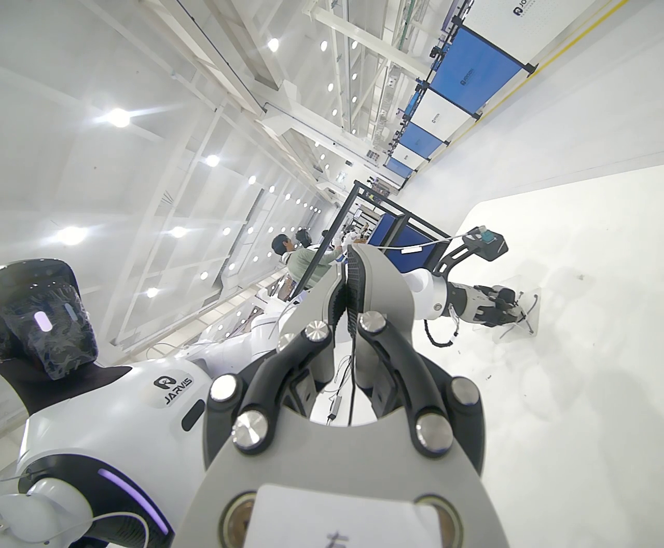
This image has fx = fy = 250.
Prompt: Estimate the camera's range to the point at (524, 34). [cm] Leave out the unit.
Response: 260.7

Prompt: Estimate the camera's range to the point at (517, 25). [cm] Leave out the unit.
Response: 254.4

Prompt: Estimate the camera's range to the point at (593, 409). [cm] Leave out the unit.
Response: 24.2

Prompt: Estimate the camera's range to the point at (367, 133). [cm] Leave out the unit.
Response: 644.9

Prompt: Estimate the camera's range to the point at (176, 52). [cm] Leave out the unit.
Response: 266.3

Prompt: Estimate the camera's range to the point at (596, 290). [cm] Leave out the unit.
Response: 30.9

